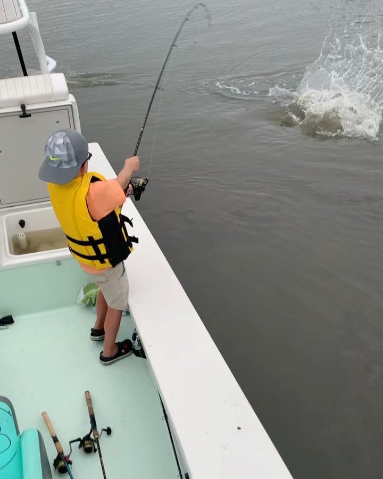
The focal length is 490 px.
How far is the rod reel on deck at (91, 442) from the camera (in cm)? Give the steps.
Endpoints: (71, 451), (111, 428)
Actual span: about 19.4 cm
Apparent span = sqrt((111 - 71)^2 + (451 - 428)^2) = 46 px
Depth = focal length * actual span / apparent span = 490 * 19.4 / 46 = 206.7 cm
